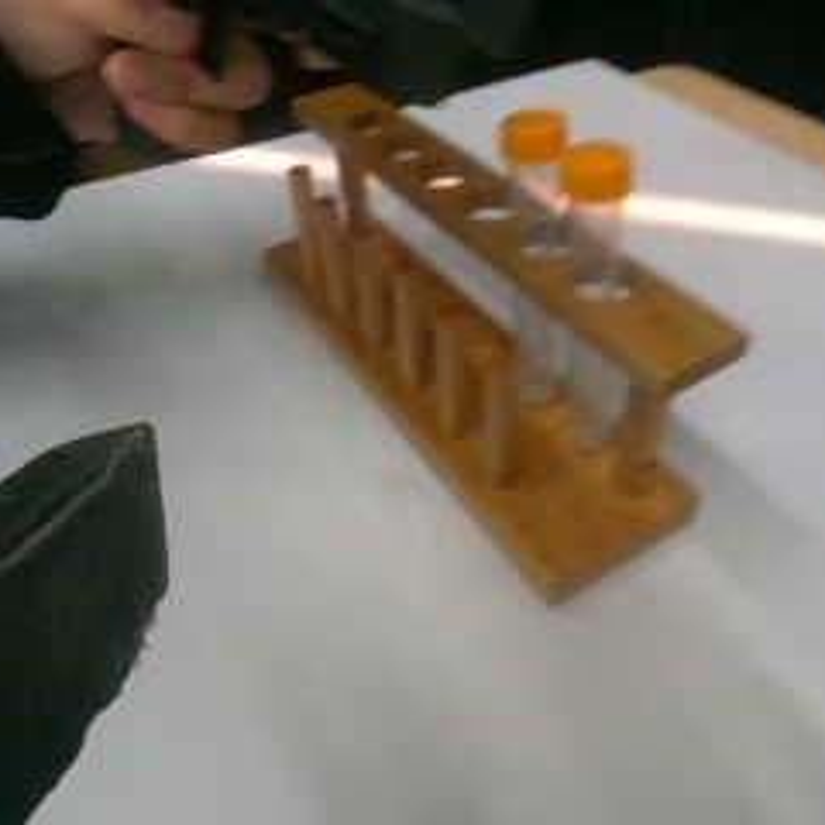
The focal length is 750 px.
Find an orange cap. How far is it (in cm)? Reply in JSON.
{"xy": [592, 163], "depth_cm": 20.8}
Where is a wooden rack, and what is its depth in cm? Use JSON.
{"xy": [575, 507], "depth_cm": 26.0}
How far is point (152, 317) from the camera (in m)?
0.37
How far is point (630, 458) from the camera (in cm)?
25.2
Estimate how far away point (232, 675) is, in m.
0.23
